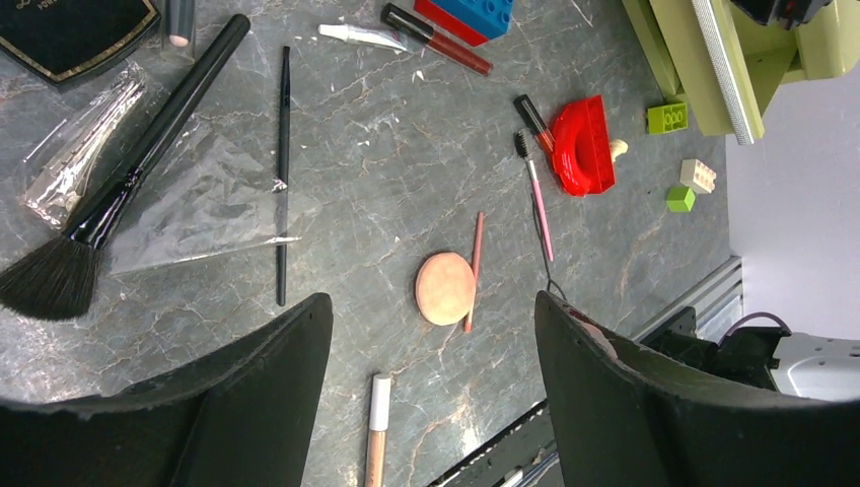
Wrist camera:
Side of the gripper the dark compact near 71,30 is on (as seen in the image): left
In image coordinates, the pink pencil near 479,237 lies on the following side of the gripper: right.
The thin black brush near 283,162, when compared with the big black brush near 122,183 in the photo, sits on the right.
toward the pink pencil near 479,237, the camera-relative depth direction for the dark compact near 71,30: farther
